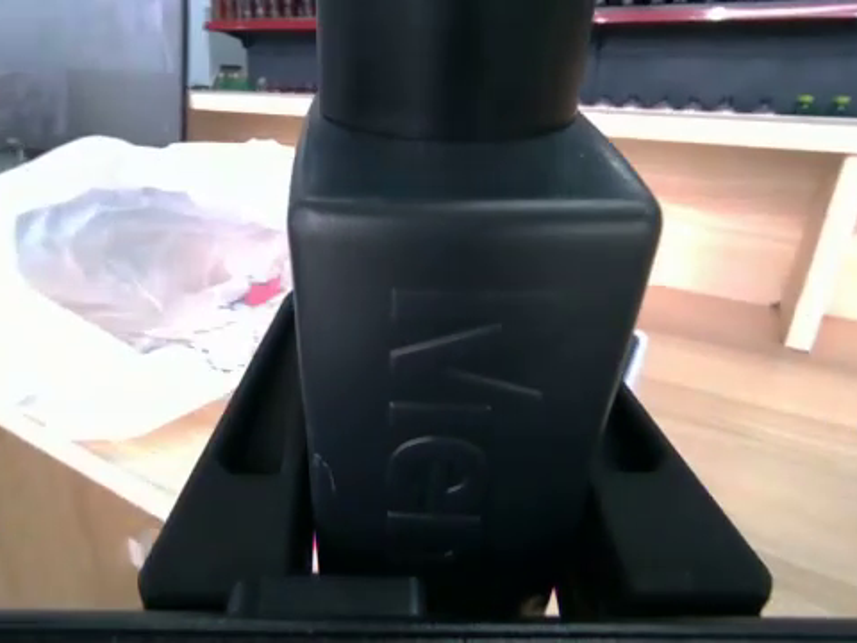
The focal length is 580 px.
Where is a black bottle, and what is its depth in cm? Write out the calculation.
Position in the image: (477, 222)
Opposite edges: (297, 308), (638, 308)
Apparent size = 638 - 297 = 341 px
Real size: about 3.5 cm
Distance from the camera = focal length * real size / apparent size = 580 * 3.5 / 341 = 6.0 cm
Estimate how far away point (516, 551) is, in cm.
7.9
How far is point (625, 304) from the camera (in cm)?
5.9
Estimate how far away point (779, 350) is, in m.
0.454
